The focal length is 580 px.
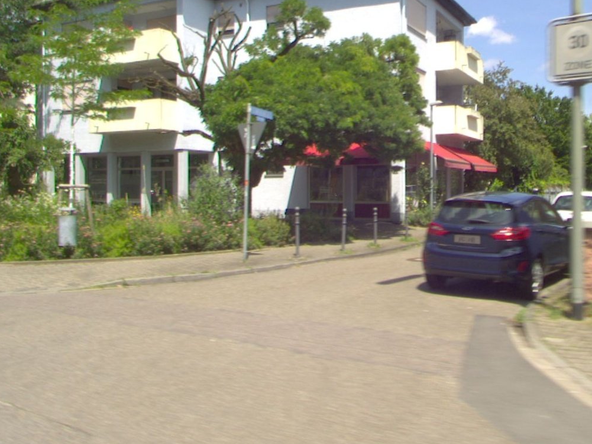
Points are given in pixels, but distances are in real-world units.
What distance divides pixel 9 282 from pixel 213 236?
174 inches

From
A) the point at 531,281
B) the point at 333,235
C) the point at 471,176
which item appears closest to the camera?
the point at 531,281

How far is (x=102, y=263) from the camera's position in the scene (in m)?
12.0

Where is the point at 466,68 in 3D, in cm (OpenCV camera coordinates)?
(787, -681, 2566)

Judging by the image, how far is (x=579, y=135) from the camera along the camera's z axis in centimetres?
4535

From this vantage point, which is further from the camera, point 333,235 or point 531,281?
point 333,235

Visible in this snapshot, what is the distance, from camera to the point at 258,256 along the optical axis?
13.1 m

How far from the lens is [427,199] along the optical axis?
21863mm

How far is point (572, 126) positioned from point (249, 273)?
147 ft

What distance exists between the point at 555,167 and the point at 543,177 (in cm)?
846

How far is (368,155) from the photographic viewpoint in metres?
18.8

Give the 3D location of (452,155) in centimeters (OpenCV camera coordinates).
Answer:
(675, -273, 2422)

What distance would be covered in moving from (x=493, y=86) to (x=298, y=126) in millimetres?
20375

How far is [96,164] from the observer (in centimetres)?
3644

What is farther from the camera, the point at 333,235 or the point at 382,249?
the point at 333,235

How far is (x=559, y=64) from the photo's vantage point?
6.27 meters

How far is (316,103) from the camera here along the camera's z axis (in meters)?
14.0

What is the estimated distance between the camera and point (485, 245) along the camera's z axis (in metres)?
7.85

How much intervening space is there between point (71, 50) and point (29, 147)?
1013cm

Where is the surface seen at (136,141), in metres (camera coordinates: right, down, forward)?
(-6.94, -3.48, 26.82)

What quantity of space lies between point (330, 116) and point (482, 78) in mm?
16856

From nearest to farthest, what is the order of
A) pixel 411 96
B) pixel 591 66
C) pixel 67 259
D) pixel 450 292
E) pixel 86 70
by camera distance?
1. pixel 591 66
2. pixel 450 292
3. pixel 67 259
4. pixel 86 70
5. pixel 411 96

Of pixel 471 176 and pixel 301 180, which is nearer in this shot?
pixel 301 180
